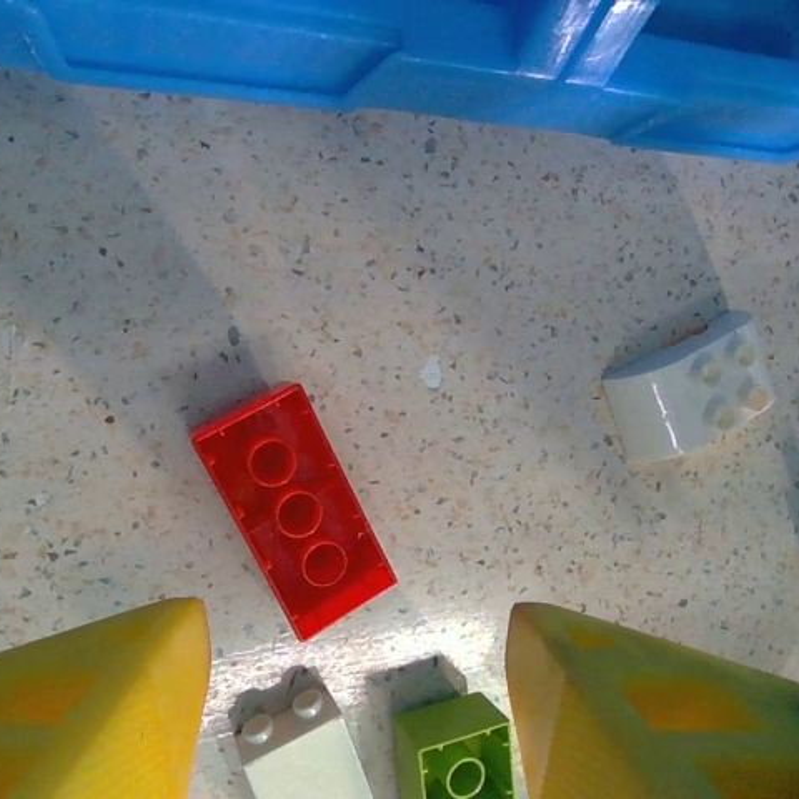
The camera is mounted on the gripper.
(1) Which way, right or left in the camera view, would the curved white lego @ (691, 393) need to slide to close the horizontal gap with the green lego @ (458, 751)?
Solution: left
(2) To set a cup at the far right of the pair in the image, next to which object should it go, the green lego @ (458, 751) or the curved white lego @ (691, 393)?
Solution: the curved white lego
